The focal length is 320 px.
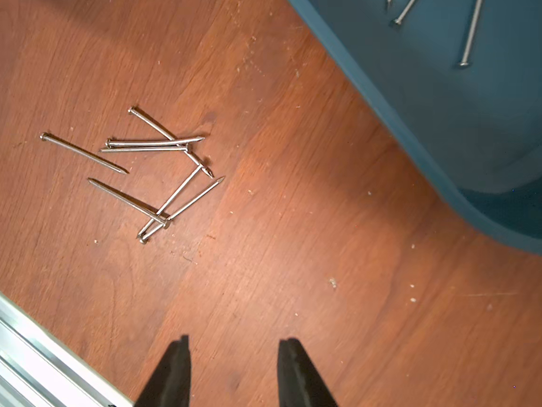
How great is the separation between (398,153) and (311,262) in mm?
80

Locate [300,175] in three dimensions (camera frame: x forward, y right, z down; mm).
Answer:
(200, 17, -17)

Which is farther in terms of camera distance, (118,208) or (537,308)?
(118,208)

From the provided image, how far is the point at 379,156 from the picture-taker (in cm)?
19.1

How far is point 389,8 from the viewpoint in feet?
0.579

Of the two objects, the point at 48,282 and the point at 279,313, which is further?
the point at 48,282

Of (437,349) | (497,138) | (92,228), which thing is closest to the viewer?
(497,138)

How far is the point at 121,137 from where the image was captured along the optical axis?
0.213 meters

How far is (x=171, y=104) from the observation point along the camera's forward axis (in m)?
0.205

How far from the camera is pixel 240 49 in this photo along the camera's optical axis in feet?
0.636

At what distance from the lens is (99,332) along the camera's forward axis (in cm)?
23.7

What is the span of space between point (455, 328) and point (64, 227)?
269mm

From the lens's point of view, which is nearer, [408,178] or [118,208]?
[408,178]

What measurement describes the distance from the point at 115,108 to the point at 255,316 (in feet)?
0.540

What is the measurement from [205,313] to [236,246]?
0.167 feet

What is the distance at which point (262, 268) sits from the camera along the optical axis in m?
0.211

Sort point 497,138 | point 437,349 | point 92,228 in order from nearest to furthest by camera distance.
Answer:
point 497,138, point 437,349, point 92,228

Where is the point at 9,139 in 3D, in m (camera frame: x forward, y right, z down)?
(0.225, -0.204, -0.046)

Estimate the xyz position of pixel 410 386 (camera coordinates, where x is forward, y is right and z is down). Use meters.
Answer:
(0.208, 0.082, 0.102)

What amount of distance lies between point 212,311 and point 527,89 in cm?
21.7

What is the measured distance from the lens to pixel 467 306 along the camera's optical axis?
19.6 centimetres

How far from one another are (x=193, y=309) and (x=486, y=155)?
19.7 centimetres

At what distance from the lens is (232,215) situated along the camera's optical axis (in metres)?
0.209
